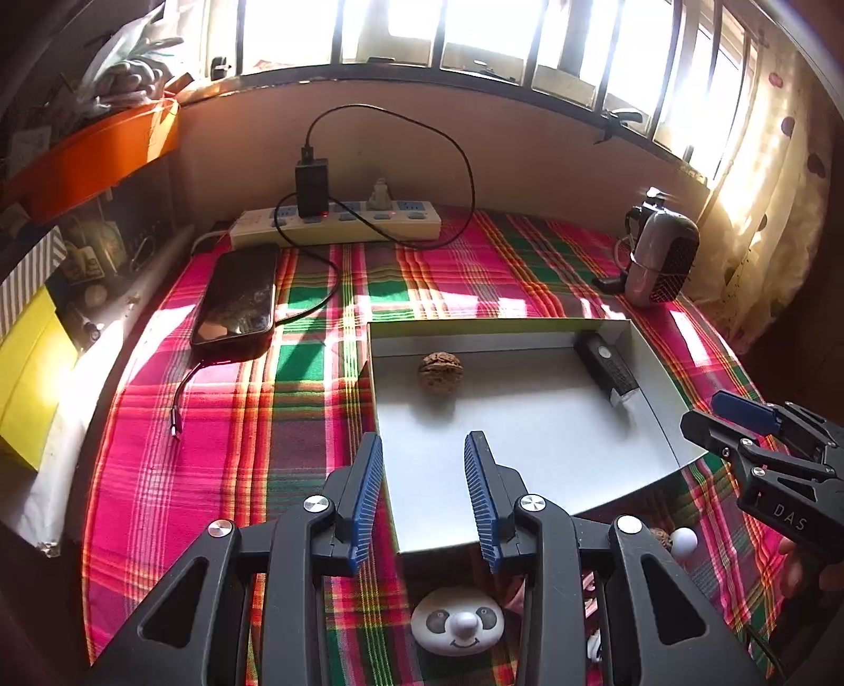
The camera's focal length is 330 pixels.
> After turning the printed photo 180 degrees, which side of the black light is the walnut on, left or right?
A) left
B) right
B)
> Cropping steadily from the right border, which object starts losing pixels first: the power strip or the black light?
A) the black light
B) the power strip
A)
> Which way should the phone slide to reach the farther side edge of the photo, left or right?
A) left
B) right
B)
> For someone facing the lens head-on, which arm, right or left, would have to reach across their body to touch the phone?
A) left
B) right
A)
> Sweeping a ruler's edge bottom-to-top across the picture, which object does it meet first, the black light or the panda-face toy?
A) the black light
B) the panda-face toy
B)
> With one ping from a sonar on the camera, would it pick up the echo off the shallow grey box lid before the one off the panda-face toy?
A) no
B) yes
A)
